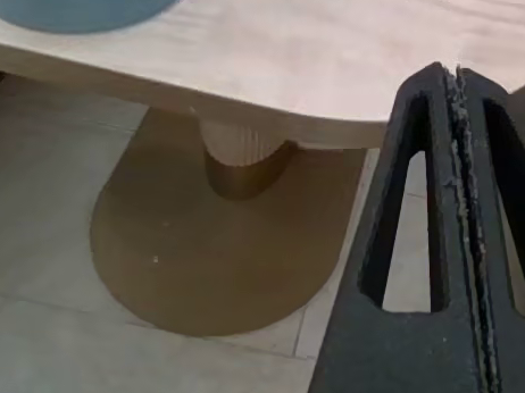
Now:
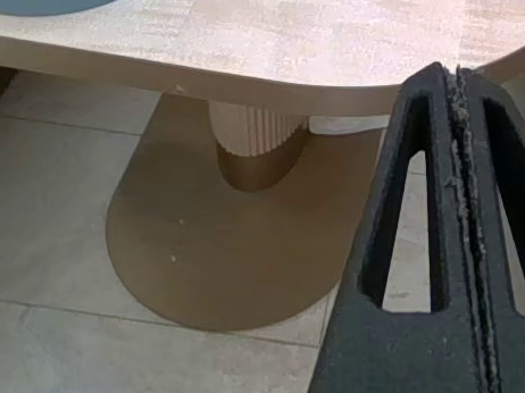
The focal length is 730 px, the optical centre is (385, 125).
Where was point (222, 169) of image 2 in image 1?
[208, 176]
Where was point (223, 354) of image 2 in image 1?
[198, 358]
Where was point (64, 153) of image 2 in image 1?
[54, 150]
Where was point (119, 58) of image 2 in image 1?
[139, 78]
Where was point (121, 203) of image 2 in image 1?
[107, 203]
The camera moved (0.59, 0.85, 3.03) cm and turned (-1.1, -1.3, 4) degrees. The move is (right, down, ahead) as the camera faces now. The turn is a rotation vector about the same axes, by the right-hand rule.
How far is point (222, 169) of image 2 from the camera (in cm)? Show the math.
Match in image 1: (208, 176)
Lens distortion: small
Without the rotation = (208, 176) rotated by (1.1, 1.3, -4) degrees = (229, 173)
Disparity in x = 229 − 222 = 7 px, too small to triangulate
Depth by eye ≈ 111.3 cm
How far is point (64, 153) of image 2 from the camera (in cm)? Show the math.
Match in image 1: (54, 150)
Lens distortion: small
Without the rotation = (54, 150) rotated by (1.1, 1.3, -4) degrees = (76, 158)
Disparity in x = 76 − 64 = 12 px
Pixels from centre = 76 − 385 = -309 px
Depth = (focal length × move right − pixels from centre × move ahead) / disparity = (730 × 0.59 − (-309) × 3.03) / 12 = (430.7 − (-936.27)) / 12 = 1366.97 / 12 = 113.9 cm
